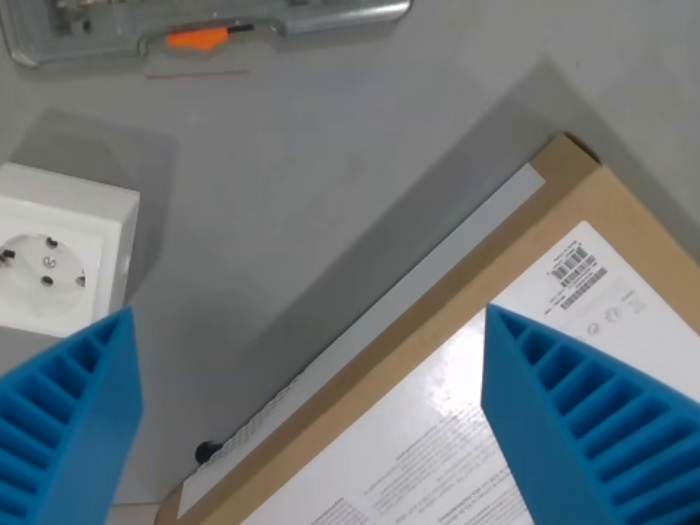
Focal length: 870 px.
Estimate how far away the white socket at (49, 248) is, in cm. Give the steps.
True size ≈ 7.2 cm
Opposite edges: (33, 331), (63, 177)
Apparent size = √((63 - 33)² + (331 - 177)²) = 157 px
Depth = focal length · true size / apparent size = 870 · 7.2 / 157 = 39.9 cm
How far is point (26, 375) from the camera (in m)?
0.121
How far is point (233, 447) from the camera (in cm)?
45.8
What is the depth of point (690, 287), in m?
0.373
